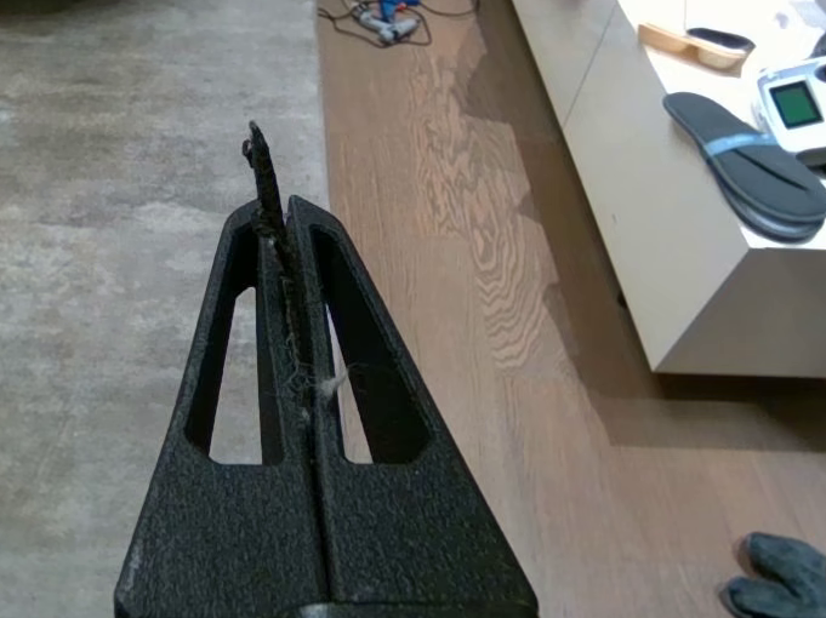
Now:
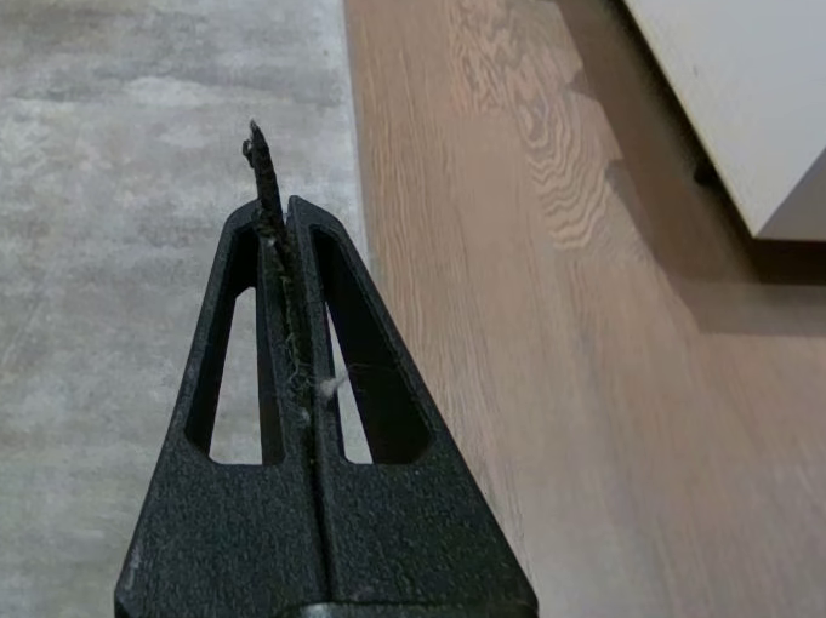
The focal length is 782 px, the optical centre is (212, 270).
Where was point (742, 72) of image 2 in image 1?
[645, 232]
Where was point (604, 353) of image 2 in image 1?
[531, 464]
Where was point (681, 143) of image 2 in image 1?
[609, 266]
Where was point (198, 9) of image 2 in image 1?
[198, 133]
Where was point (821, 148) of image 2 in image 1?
[696, 313]
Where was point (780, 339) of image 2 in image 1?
[676, 452]
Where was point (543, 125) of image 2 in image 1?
[493, 249]
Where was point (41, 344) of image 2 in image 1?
[70, 458]
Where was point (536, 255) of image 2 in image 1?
[480, 374]
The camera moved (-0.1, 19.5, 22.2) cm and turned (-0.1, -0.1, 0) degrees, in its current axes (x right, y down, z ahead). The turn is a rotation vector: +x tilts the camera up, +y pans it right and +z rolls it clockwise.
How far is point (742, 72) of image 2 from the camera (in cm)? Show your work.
Match in image 1: (645, 232)
Lens distortion: small
Without the rotation = (645, 232) rotated by (0.1, 0.1, 0) degrees = (647, 231)
Parallax in y = 231 - 72 = 159 px
Pixels from centre = 231 - 270 = -39 px
Depth = (focal length × move down - pixels from centre × move ahead) / parallax = (782 × 19.5 - (-39) × 22.2) / 159 = (15249 - (-865.8)) / 159 = 16114.8 / 159 = 101.4 cm
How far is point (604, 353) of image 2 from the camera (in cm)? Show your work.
Match in image 1: (531, 464)
Lens distortion: small
Without the rotation = (531, 464) rotated by (0.1, 0.1, 0) degrees = (532, 463)
Parallax in y = 463 - 353 = 110 px
Pixels from centre = 463 - 270 = 193 px
Depth = (focal length × move down - pixels from centre × move ahead) / parallax = (782 × 19.5 - 193 × 22.2) / 110 = (15249 - 4284.6) / 110 = 10964.4 / 110 = 99.7 cm
